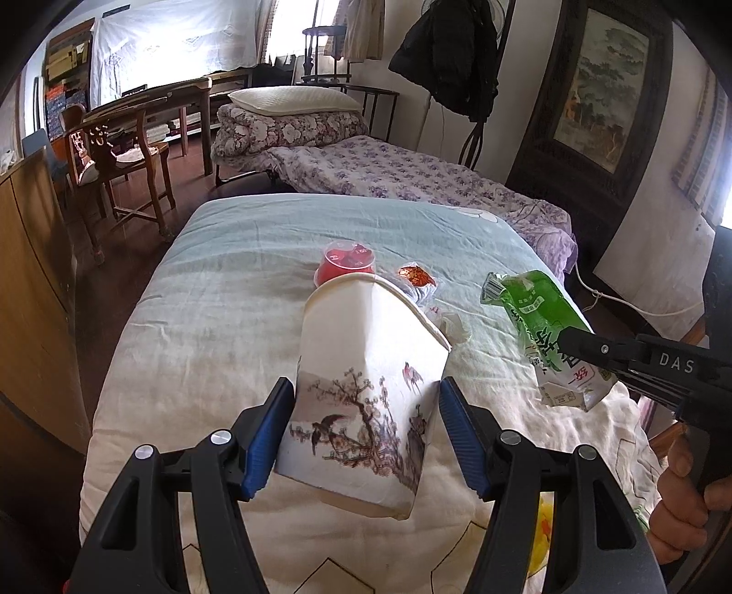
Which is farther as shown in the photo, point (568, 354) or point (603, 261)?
point (603, 261)

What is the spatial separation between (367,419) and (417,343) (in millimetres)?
41

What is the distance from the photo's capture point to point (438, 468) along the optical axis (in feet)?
0.468

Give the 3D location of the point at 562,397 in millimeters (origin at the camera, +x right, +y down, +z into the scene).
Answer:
(123, 54, 141)

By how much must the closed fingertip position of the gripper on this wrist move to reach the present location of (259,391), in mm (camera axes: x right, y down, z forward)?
(-66, 15, 30)

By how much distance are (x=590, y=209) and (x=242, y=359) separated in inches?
55.15

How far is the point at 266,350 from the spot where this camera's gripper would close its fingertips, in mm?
86

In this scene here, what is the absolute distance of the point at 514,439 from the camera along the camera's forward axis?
6.9cm

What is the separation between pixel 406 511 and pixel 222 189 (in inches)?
72.06

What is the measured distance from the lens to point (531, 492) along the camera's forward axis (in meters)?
0.048

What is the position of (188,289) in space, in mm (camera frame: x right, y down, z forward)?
(-155, -19, 209)

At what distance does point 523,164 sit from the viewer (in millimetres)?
1048

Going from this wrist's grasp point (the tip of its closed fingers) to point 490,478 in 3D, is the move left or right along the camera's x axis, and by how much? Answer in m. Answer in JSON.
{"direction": "right", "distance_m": 0.033}

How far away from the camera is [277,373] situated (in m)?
0.172

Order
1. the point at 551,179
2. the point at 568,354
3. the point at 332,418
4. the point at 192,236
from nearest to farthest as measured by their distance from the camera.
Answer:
the point at 332,418 → the point at 568,354 → the point at 192,236 → the point at 551,179

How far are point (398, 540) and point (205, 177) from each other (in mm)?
2120

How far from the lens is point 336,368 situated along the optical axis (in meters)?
0.094

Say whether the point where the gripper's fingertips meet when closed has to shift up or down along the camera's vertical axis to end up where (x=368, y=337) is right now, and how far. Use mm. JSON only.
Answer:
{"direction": "up", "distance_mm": 26}

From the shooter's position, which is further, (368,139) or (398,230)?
(368,139)

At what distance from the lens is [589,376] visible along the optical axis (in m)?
0.132

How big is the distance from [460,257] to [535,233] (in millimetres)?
472

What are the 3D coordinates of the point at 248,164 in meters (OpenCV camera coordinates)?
(-0.544, -0.671, 1.082)

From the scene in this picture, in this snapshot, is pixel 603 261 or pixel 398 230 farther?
pixel 603 261

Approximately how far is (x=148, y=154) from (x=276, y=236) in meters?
1.054

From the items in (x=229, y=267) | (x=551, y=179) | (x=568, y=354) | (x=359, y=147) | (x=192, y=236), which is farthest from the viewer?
(x=359, y=147)

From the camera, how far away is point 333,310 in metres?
0.108

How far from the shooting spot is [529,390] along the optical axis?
0.622 ft
